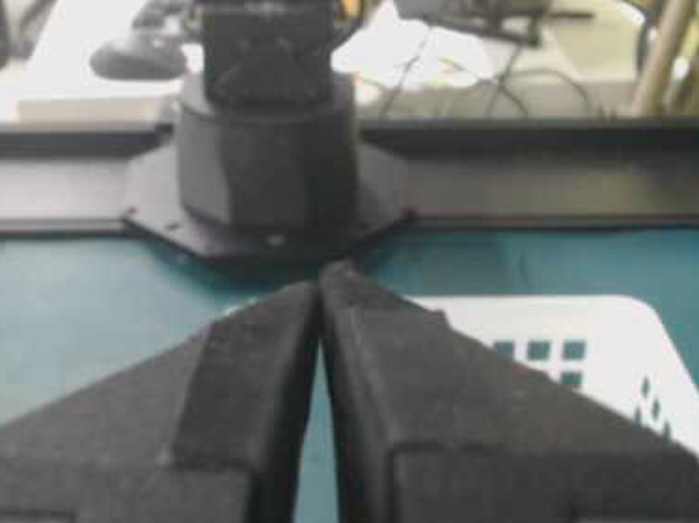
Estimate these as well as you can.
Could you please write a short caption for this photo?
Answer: Gripper above a teal work surface
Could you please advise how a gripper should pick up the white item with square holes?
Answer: Grasp it gently by its rim and keep it level while lifting.
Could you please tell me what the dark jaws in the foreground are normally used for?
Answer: Gripping and picking up objects
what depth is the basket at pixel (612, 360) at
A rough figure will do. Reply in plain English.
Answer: 56 cm.
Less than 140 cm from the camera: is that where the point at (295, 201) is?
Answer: Yep
